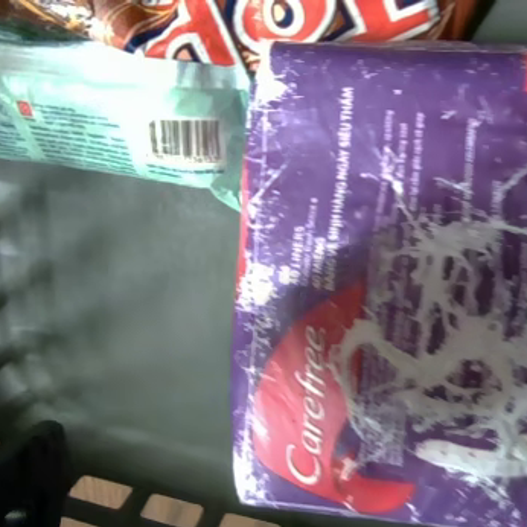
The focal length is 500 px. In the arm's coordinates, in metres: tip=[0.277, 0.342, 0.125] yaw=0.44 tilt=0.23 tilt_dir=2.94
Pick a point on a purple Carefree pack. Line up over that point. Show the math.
Purple Carefree pack: pixel (483, 274)
Where the gripper would land: (330, 349)
Offset right in the picture ~ 0.037 m
Offset up in the picture ~ 0.023 m
Picture right, in the arm's axes = (cos(yaw), sin(yaw)) = (cos(0.44), sin(0.44)) = (0.905, 0.426)
Picture up, in the arm's axes = (-sin(yaw), cos(yaw)) = (-0.426, 0.905)
Move = offset right * picture right + offset up * picture up = 0.037 * (0.905, 0.426) + 0.023 * (-0.426, 0.905) = (0.024, 0.037) m
New position = tip + move = (0.277, 0.342) + (0.024, 0.037) = (0.301, 0.379) m
Length of the move = sqrt(0.024**2 + 0.037**2) = 0.044 m
Lined up already (within 0.02 m)? 0.044 >= 0.02, so no
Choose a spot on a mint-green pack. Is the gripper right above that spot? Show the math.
Mint-green pack: pixel (87, 105)
Where the gripper would land: (330, 349)
Offset right in the picture ~ -0.086 m
Offset up in the picture ~ 0.064 m
Picture right, in the arm's axes = (cos(yaw), sin(yaw)) = (cos(0.44), sin(0.44)) = (0.905, 0.426)
Picture up, in the arm's axes = (-sin(yaw), cos(yaw)) = (-0.426, 0.905)
Move = offset right * picture right + offset up * picture up = -0.086 * (0.905, 0.426) + 0.064 * (-0.426, 0.905) = (-0.105, 0.021) m
New position = tip + move = (0.277, 0.342) + (-0.105, 0.021) = (0.172, 0.363) m
Length of the move = sqrt((-0.105)**2 + 0.021**2) = 0.107 m
Lined up (within 0.02 m)? 0.107 >= 0.02, so no
